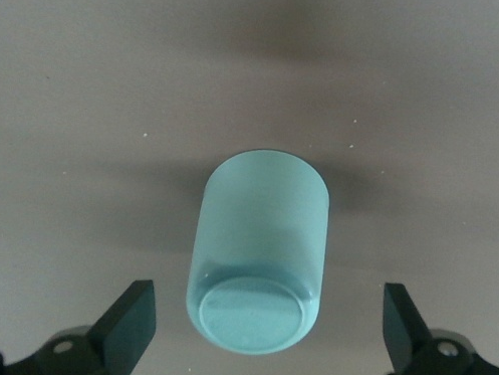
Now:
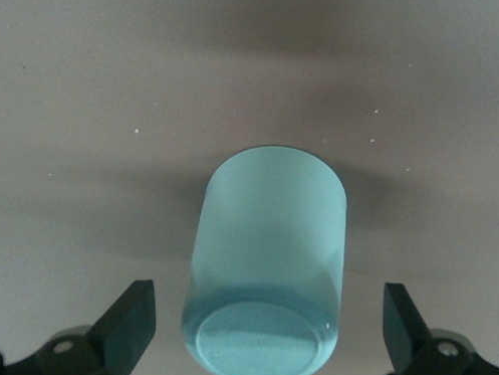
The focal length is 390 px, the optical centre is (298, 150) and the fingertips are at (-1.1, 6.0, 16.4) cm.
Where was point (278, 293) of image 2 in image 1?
[269, 270]
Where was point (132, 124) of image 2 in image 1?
[140, 128]
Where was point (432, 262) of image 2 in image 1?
[405, 255]
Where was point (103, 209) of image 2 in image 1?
[112, 205]
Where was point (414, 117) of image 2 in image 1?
[387, 125]
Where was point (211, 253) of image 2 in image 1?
[212, 239]
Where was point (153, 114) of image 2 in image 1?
[159, 119]
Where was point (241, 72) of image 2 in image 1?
[236, 83]
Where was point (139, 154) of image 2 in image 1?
[146, 155]
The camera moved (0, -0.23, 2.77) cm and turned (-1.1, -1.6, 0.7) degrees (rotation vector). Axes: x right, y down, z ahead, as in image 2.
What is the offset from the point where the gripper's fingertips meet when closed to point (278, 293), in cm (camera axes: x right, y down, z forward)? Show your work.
In image 1: (269, 270)
Lens distortion: small
Corrected for the turn = (269, 270) rotated by (1.1, 1.6, -0.7) degrees = (281, 262)
Disparity in y = 262 − 293 = -31 px
Pixels from centre = 262 − 150 = 112 px
Depth = (focal length × move down − pixels from centre × move ahead) ÷ disparity = (390 × (-0.23) − 112 × 2.77) ÷ (-31) = (-89.7 − 310.24) ÷ (-31) = -399.94 ÷ (-31) = 12.9 cm
Right of the camera = (x − centre x) × depth ÷ focal length = (278 − 298) × 12.9 ÷ 390 = -0.7 cm
Down from the camera = (y − centre y) × depth ÷ focal length = (293 − 150) × 12.9 ÷ 390 = 4.7 cm
Offset = (right, down, depth) − fingertips = (-0.7, 4.7, 12.9) − (-1.1, 6.0, 16.4) = (0.4, -1.3, -3.5) cm
Between the fingers? maybe
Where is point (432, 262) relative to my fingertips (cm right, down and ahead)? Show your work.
In image 1: (405, 255)
Lens distortion: small
Corrected for the turn = (405, 255) rotated by (1.1, 1.6, -0.7) degrees = (417, 246)
Disparity in y = 246 − 262 = -16 px
Pixels from centre = 246 − 150 = 96 px
Depth = (focal length × move down − pixels from centre × move ahead) ÷ disparity = (390 × (-0.23) − 96 × 2.77) ÷ (-16) = (-89.7 − 265.92) ÷ (-16) = -355.62 ÷ (-16) = 22.2 cm
Right of the camera = (x − centre x) × depth ÷ focal length = (432 − 298) × 22.2 ÷ 390 = 7.6 cm
Down from the camera = (y − centre y) × depth ÷ focal length = (262 − 150) × 22.2 ÷ 390 = 6.4 cm
Offset = (right, down, depth) − fingertips = (7.6, 6.4, 22.2) − (-1.1, 6.0, 16.4) = (8.7, 0.4, 5.8) cm
Between the fingers? no
